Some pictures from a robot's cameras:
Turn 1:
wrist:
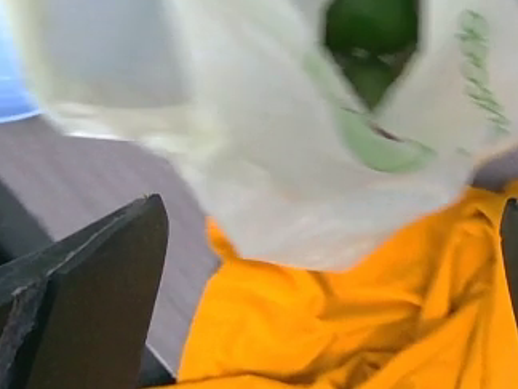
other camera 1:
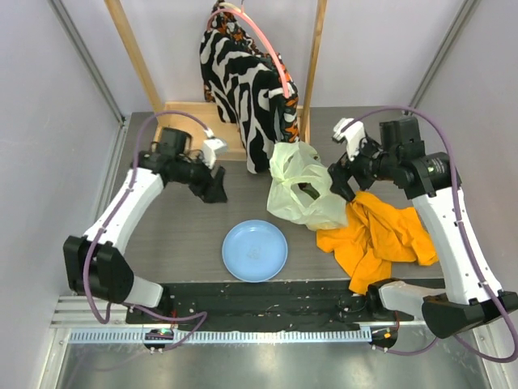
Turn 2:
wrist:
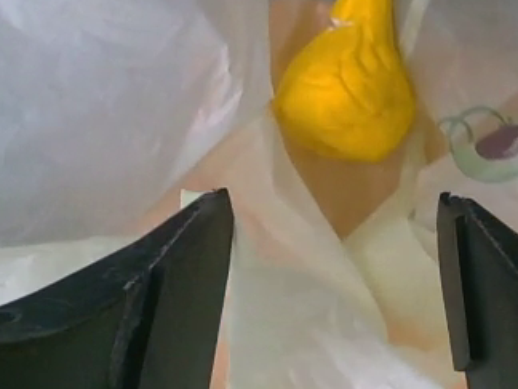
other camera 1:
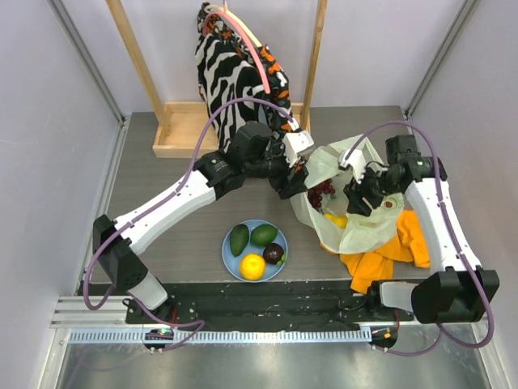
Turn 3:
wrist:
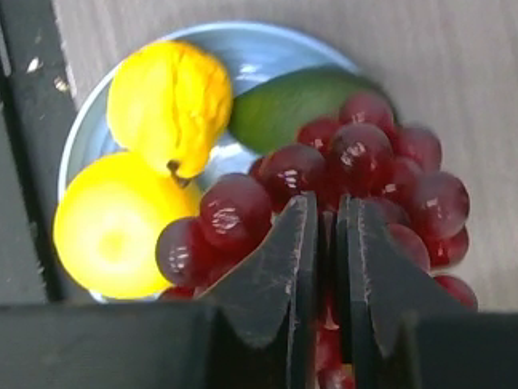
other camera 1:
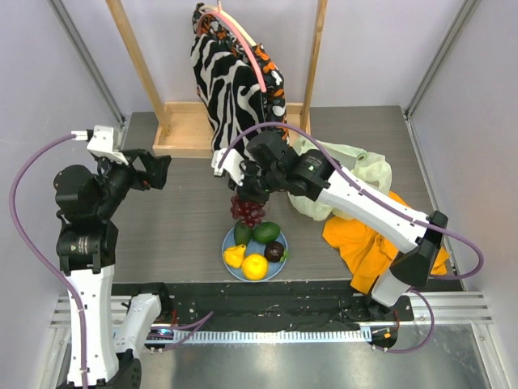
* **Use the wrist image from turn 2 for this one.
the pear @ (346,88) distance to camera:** 25.9 centimeters.
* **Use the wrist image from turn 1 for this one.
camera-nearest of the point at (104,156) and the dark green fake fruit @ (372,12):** The dark green fake fruit @ (372,12).
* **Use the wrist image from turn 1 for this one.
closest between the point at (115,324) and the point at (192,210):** The point at (115,324).
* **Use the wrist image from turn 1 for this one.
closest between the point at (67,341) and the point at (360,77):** The point at (67,341).
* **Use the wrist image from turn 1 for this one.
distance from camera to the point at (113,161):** 43.8 centimeters.
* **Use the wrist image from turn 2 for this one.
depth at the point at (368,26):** 26.6 centimeters.
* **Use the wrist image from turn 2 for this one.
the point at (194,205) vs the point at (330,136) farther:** The point at (330,136).
